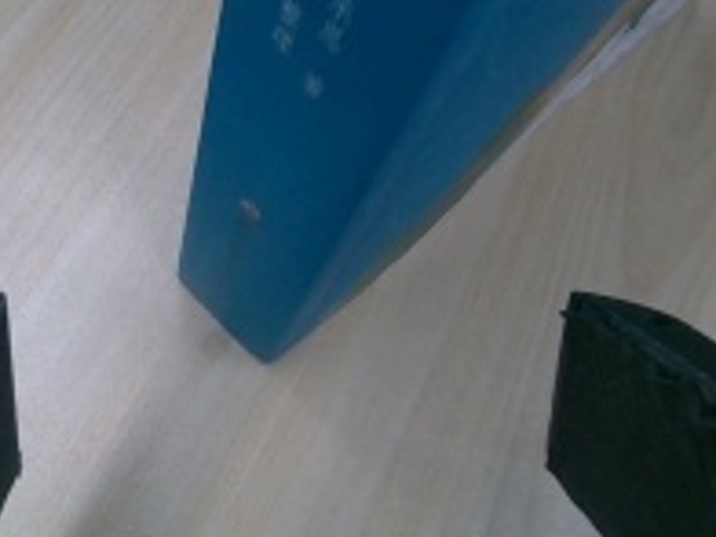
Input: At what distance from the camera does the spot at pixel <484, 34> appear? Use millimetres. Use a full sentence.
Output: From the lens, the spot at pixel <484, 34> is about 78 mm away.
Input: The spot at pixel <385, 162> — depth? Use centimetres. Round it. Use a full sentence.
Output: The camera is separated from the spot at pixel <385, 162> by 10 cm.
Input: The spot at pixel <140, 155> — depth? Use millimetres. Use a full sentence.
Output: Relative to the camera, the spot at pixel <140, 155> sits at a depth of 174 mm.
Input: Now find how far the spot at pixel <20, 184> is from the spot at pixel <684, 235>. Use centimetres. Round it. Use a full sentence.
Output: A string stretched from the spot at pixel <684, 235> to the spot at pixel <20, 184> would measure 16 cm.
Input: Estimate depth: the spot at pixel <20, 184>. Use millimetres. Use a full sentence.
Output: From the lens, the spot at pixel <20, 184> is about 163 mm away.
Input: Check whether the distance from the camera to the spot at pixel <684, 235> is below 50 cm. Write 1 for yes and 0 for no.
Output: 1
